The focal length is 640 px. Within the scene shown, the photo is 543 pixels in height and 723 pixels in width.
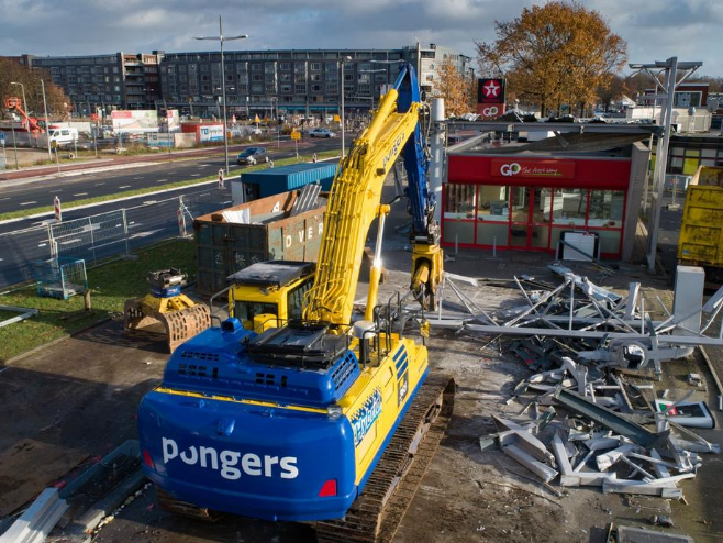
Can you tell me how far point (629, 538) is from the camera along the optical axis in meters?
8.33

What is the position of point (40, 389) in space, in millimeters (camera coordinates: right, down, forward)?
(-6535, 2401, 13082)

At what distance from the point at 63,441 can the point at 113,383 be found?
234 centimetres

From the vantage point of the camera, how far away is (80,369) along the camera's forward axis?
46.1ft

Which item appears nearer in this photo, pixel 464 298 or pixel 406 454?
pixel 406 454

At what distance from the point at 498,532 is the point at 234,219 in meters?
14.0

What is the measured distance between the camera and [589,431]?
1125cm

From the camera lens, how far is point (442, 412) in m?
11.9

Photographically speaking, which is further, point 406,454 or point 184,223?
point 184,223

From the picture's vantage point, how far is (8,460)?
10570 mm

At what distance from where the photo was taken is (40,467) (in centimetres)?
1037

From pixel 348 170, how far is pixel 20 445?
731 centimetres

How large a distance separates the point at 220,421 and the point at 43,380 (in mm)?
7893

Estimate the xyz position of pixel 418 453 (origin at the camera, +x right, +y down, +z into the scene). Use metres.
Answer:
(0.90, 2.88, 10.14)

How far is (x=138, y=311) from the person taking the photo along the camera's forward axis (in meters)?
16.1

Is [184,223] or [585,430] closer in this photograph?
[585,430]

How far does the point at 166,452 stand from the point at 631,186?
19665 mm

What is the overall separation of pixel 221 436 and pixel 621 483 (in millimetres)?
6109

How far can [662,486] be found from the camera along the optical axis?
9.48 m

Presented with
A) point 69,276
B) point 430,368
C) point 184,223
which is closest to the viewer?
point 430,368

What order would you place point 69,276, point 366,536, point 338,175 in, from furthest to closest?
point 69,276, point 338,175, point 366,536

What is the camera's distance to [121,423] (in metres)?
11.7

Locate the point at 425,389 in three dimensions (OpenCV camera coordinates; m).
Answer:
(1.13, 2.07, 11.19)
